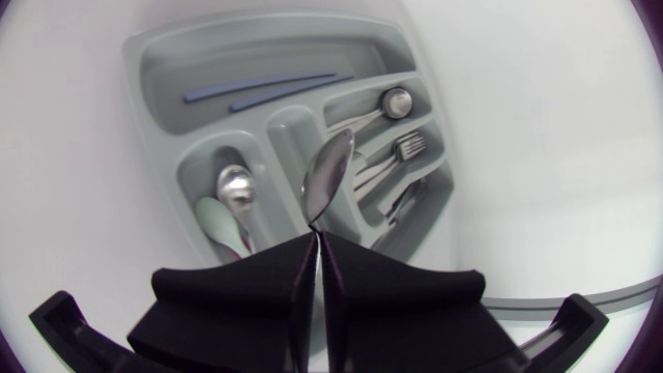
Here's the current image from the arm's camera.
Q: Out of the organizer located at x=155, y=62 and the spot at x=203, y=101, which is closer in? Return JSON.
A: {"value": "organizer located at x=155, y=62"}
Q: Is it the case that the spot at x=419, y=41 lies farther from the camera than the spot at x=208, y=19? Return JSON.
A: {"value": true}
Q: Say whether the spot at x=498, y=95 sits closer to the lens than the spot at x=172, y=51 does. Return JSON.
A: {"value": false}
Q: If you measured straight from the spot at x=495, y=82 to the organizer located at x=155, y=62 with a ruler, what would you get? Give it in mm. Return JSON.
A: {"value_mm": 640}
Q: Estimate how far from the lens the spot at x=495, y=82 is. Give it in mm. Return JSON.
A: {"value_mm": 429}
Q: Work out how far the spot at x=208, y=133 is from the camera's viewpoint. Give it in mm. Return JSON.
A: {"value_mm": 129}
